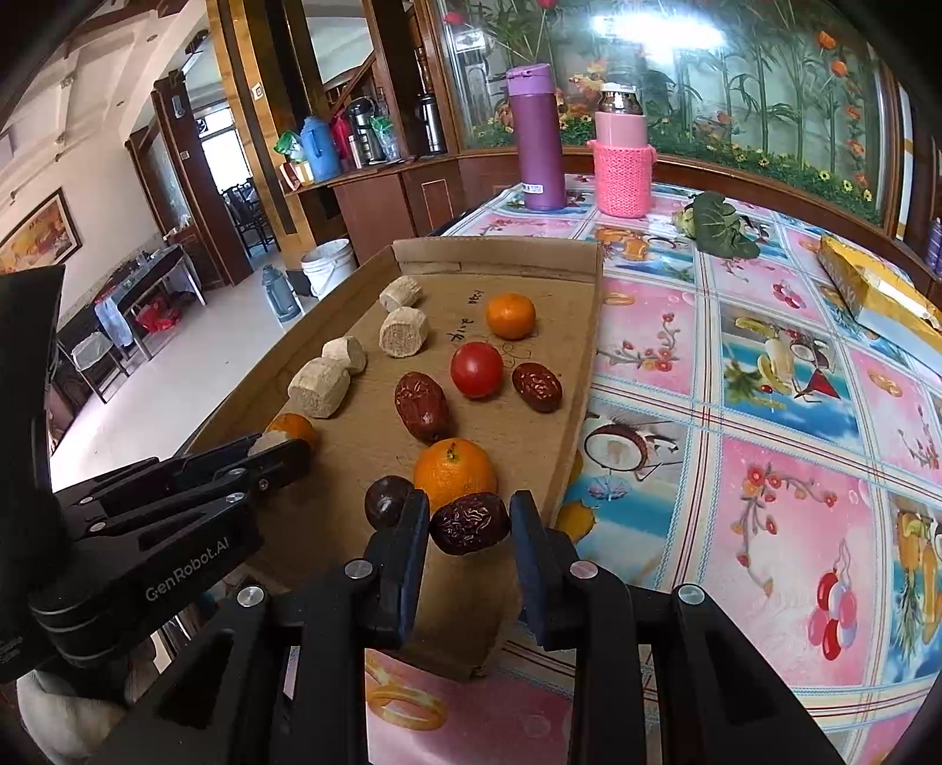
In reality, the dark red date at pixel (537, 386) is 0.8 inches wide.
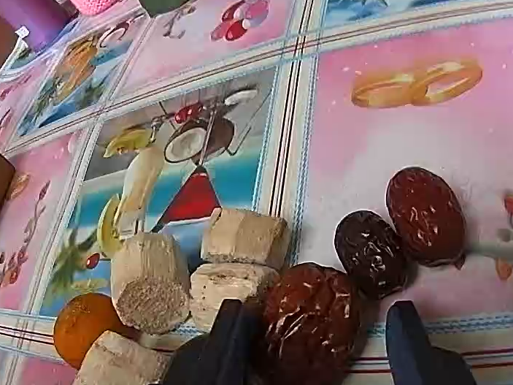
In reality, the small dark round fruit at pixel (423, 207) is 0.8 inches wide.
